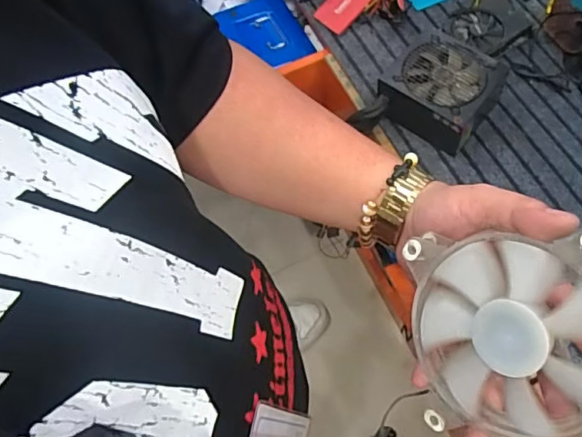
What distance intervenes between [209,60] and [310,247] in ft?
4.17

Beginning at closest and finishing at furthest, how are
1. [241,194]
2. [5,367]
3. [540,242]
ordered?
1. [5,367]
2. [540,242]
3. [241,194]

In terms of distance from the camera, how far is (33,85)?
240 millimetres

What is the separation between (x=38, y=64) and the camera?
0.24 m

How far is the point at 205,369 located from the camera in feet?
1.09

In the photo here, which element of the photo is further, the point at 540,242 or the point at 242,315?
the point at 242,315

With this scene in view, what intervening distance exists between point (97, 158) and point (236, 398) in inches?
7.33

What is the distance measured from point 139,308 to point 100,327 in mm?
21

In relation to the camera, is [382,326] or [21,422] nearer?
[21,422]

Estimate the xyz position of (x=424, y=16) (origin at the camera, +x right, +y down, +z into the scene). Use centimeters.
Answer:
(25.5, -38.3, 92.3)

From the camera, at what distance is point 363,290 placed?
5.020ft

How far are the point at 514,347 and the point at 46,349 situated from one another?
0.23 metres

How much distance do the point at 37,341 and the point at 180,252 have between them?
0.275 feet

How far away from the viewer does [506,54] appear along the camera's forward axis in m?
0.86

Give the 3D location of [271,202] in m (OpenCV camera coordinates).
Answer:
(-0.013, -0.014, 0.413)

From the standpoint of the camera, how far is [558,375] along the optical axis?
0.929 feet

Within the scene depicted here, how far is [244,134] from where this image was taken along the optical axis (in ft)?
1.26

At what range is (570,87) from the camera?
810mm

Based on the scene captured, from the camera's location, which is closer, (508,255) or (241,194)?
(508,255)

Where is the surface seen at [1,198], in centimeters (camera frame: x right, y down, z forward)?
(-11.2, -1.0, 22.4)

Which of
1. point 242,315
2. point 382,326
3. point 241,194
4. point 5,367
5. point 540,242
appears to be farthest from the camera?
point 382,326

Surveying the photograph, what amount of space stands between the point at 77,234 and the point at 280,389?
0.778 ft

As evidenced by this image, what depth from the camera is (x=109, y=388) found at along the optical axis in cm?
27.9
